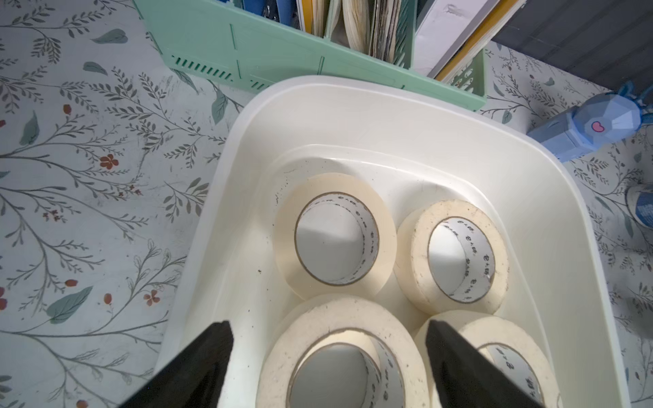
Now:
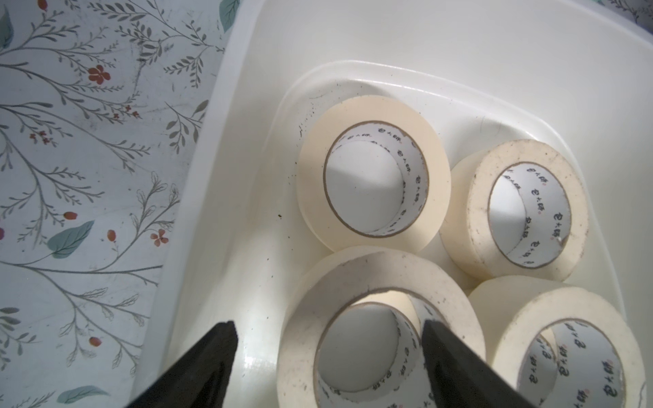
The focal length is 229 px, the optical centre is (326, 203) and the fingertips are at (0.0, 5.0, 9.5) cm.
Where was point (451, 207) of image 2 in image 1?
[398, 256]
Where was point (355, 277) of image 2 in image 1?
[318, 321]
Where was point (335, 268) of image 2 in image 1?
[302, 315]
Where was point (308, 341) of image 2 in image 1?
[281, 379]
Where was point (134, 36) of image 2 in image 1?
[141, 131]
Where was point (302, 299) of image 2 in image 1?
[275, 343]
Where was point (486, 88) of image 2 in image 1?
[420, 160]
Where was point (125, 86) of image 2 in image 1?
[131, 169]
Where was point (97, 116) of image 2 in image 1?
[104, 195]
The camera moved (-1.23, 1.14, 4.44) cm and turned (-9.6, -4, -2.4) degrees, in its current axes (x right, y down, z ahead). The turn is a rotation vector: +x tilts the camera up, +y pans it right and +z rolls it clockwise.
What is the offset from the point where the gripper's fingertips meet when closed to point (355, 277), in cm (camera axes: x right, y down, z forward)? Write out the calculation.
In image 1: (318, 321)
Lens distortion: small
With the camera's turn undone = (318, 321) rotated by (9.6, 4, 2.4) degrees = (330, 276)
Shift in x = 330 - 355 = -25 px
Pixels from centre = 330 - 326 = 4 px
Depth = (focal length × move right - pixels from centre × move ahead) / shift = (229 × (-1.23) - 4 × 4.44) / (-25) = (-281.67 - 17.76) / (-25) = -299.43 / (-25) = 12.0 cm
Right of the camera ≈ 1.5 cm
Down from the camera ≈ 3.6 cm
Offset = (right, down, depth) - fingertips = (1.5, 3.6, 12.0) - (0.0, 5.0, 9.5) = (1.5, -1.4, 2.5) cm
Is that point where the fingertips would close? no
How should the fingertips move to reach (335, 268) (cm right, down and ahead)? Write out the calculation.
In image 1: (302, 315)
Lens distortion: small
With the camera's turn undone = (302, 315) rotated by (9.6, 4, 2.4) degrees = (316, 270)
Shift in x = 316 - 335 = -19 px
Pixels from centre = 316 - 326 = -10 px
Depth = (focal length × move right - pixels from centre × move ahead) / shift = (229 × (-1.23) - (-10) × 4.44) / (-19) = (-281.67 - (-44.4)) / (-19) = -237.27 / (-19) = 12.5 cm
Right of the camera ≈ 0.5 cm
Down from the camera ≈ 3.3 cm
Offset = (right, down, depth) - fingertips = (0.5, 3.3, 12.5) - (0.0, 5.0, 9.5) = (0.5, -1.7, 3.0) cm
Is that point where the fingertips would close? no
